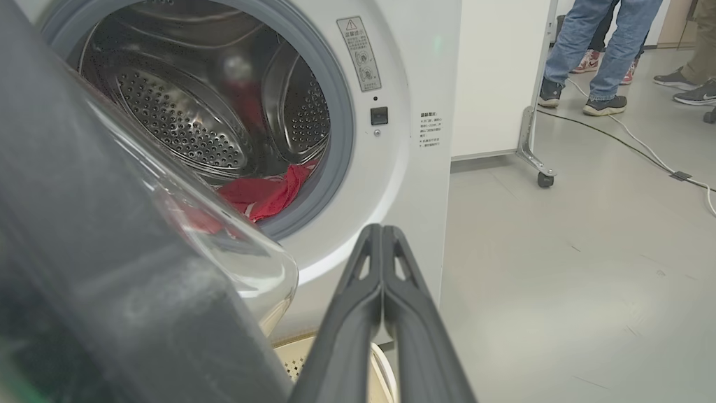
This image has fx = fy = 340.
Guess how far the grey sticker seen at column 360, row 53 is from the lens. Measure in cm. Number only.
36.4
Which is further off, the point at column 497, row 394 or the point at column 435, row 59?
point at column 497, row 394
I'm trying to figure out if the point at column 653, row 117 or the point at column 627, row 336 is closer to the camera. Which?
point at column 627, row 336
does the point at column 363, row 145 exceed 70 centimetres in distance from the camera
No
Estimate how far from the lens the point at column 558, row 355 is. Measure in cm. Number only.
60.4
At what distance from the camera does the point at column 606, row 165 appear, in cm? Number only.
118.5
